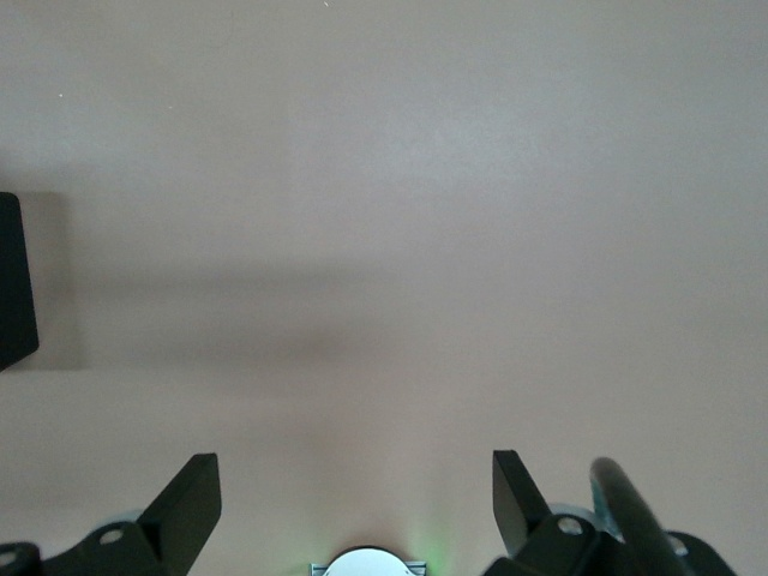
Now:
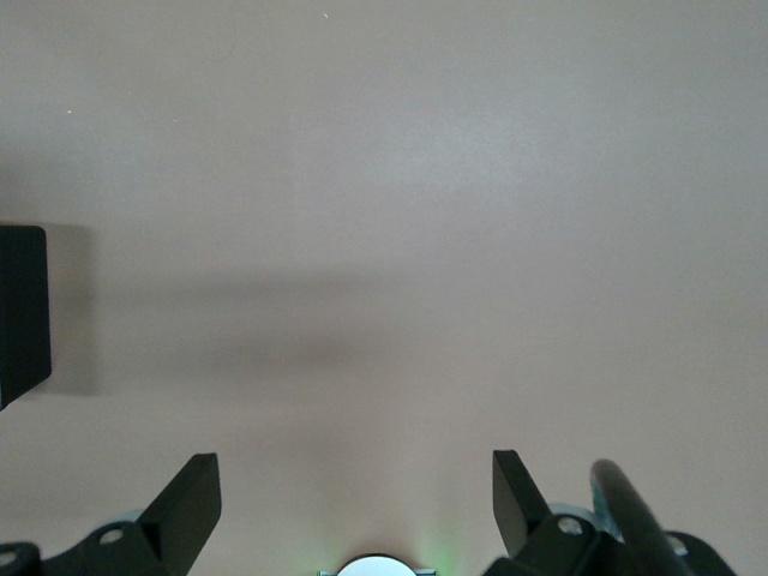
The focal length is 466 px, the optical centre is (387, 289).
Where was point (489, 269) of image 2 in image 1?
[485, 264]
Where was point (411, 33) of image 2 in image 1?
[412, 23]
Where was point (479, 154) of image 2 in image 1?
[478, 148]
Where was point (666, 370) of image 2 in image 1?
[658, 367]
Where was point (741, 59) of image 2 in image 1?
[739, 59]
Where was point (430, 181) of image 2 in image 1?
[428, 175]
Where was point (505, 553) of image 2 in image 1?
on the gripper
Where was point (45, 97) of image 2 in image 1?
[34, 79]
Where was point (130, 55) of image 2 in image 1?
[124, 38]
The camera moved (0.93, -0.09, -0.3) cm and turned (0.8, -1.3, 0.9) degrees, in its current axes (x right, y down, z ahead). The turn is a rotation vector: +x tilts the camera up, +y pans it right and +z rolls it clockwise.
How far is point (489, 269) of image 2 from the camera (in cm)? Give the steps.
Match in image 1: (485, 264)
Lens distortion: small
Without the rotation = (485, 264) rotated by (-0.8, 1.3, -0.9) degrees = (496, 269)
Parallax in x = 496 - 489 = 7 px, too small to triangulate
Estimated depth ~ 64.4 cm
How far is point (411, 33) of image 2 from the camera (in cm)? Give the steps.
Match in image 1: (412, 23)
Lens distortion: small
Without the rotation = (412, 23) rotated by (-0.8, 1.3, -0.9) degrees = (418, 31)
Parallax in x = 418 - 411 = 7 px, too small to triangulate
Estimated depth ~ 58.9 cm
